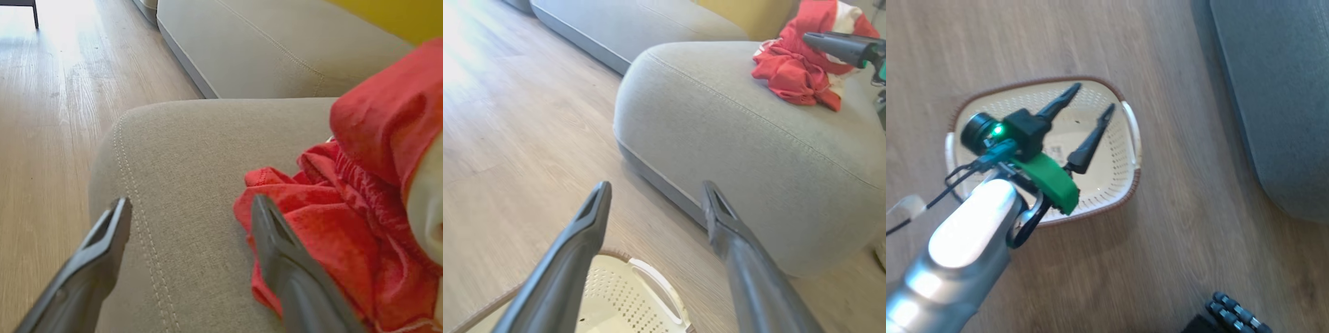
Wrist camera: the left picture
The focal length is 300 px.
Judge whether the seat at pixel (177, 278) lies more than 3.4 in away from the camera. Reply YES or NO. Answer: YES.
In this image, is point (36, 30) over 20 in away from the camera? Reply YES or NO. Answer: YES.
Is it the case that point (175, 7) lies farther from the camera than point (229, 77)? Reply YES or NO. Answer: YES.
